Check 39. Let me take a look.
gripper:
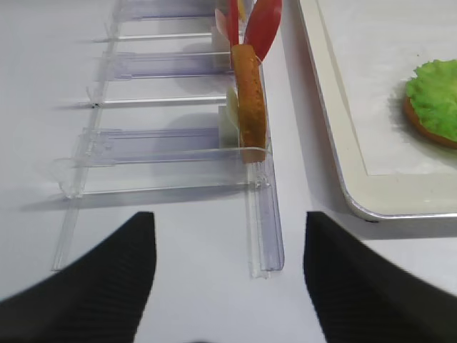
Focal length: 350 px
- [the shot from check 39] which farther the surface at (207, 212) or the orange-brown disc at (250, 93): surface at (207, 212)
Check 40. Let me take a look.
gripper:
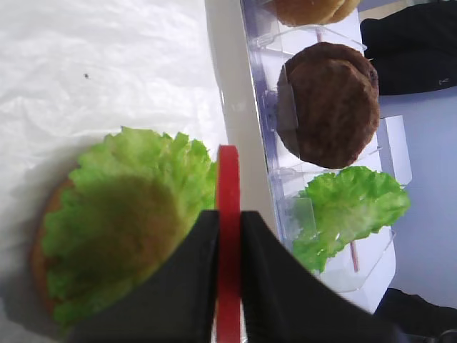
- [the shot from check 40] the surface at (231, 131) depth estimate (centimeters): 26.8
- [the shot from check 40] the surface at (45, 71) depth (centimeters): 16.6
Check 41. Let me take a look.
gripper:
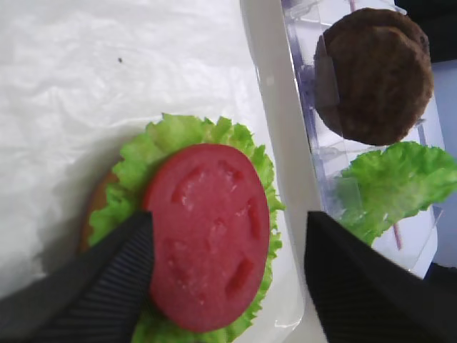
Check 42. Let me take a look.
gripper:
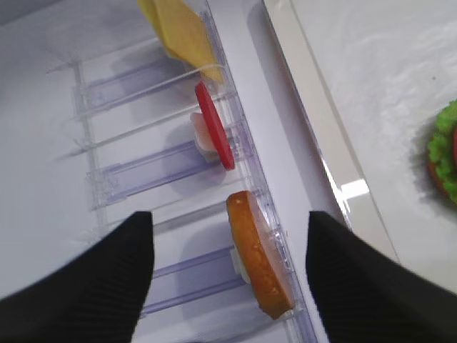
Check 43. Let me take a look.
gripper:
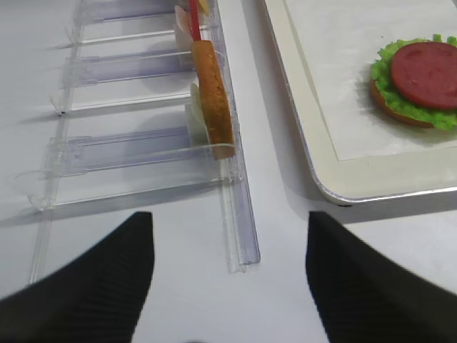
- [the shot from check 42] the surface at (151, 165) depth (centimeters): 37.3
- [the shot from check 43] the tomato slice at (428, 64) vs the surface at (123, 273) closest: surface at (123, 273)
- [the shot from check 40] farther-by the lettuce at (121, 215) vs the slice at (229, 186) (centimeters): 5.1
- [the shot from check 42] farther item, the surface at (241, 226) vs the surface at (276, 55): surface at (276, 55)
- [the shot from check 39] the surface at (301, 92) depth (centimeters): 37.9
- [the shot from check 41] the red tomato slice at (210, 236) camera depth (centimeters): 16.0
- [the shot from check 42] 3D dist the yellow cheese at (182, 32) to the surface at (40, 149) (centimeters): 21.8
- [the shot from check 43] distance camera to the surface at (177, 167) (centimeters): 32.4
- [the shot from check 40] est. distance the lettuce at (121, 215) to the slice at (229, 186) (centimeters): 7.4
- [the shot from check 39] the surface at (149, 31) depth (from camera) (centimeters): 44.4
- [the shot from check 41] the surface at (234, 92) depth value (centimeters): 22.7
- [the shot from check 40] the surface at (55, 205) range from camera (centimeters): 14.7
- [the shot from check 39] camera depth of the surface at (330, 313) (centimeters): 9.6
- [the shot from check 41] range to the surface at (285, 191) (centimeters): 25.8
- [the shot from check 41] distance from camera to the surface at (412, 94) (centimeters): 25.0
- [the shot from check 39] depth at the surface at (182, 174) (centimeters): 32.3
